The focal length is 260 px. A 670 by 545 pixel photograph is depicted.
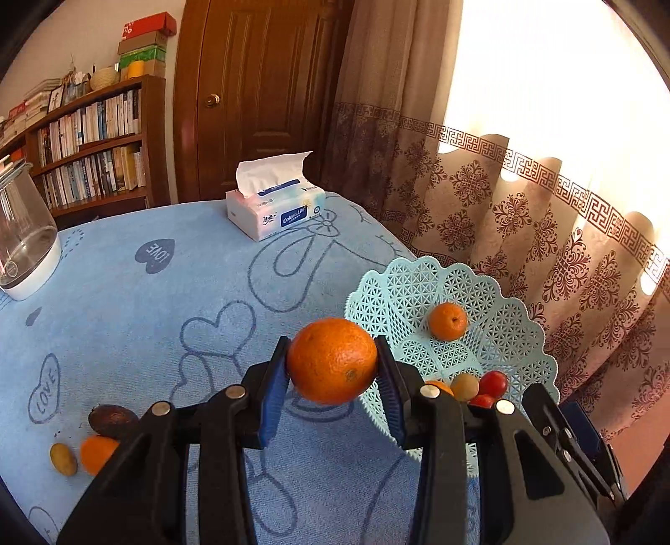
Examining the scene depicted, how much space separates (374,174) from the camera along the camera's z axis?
37.34 inches

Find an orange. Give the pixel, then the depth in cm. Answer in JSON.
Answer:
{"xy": [332, 361], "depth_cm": 9.3}

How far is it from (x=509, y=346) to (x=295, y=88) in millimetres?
1323

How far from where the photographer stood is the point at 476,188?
650 millimetres

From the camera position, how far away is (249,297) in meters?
0.258

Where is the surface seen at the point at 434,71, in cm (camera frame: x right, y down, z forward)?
(36.9, -73.8, 65.3)

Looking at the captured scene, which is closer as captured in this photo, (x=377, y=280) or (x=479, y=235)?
(x=377, y=280)

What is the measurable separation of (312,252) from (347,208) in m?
0.150

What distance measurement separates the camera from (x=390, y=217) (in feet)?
3.397

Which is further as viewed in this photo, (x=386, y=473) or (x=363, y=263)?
(x=363, y=263)

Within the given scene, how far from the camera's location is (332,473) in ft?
0.468

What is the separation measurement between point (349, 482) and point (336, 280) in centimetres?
21.3

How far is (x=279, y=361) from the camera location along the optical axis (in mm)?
94

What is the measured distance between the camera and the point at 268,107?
3.399 ft

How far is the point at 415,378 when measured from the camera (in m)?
0.083

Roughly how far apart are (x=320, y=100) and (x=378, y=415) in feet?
4.453

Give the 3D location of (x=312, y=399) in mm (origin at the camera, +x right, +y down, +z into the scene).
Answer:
(-8, 50, 97)

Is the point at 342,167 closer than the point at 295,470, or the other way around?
the point at 295,470
